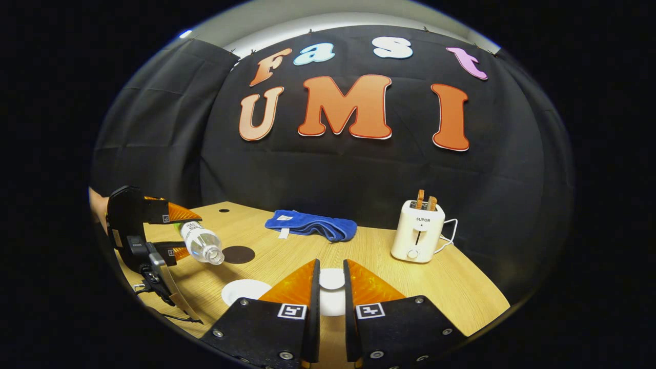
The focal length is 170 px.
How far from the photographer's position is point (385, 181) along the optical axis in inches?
21.04

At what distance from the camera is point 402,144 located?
483 mm

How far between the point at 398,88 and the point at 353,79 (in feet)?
0.589

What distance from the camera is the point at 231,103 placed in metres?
0.719

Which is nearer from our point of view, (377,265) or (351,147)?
(377,265)

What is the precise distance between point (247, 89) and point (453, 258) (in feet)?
4.047

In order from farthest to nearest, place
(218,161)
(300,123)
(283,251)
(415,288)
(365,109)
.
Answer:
(218,161), (300,123), (365,109), (283,251), (415,288)

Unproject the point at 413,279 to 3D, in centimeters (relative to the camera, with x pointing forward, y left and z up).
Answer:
(27.6, -18.5, -22.8)

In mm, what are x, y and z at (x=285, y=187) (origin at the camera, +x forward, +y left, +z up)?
(663, 184, 6)

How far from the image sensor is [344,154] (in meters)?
0.563

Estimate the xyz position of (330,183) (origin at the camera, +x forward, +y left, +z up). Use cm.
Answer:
(60.2, -0.3, 2.3)

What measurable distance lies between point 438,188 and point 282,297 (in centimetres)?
55.9

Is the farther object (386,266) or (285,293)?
(386,266)

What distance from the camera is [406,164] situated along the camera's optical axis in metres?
0.494

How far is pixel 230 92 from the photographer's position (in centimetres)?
72.3

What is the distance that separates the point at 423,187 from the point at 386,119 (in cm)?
28.7

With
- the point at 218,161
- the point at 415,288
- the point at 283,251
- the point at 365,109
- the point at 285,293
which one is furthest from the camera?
the point at 218,161

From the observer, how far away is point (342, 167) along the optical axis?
574mm

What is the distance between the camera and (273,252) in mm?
394

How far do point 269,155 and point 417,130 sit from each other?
58.5 centimetres

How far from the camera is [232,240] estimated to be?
1.393ft

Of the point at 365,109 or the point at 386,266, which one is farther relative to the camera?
the point at 365,109

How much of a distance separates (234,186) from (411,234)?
32.19 inches
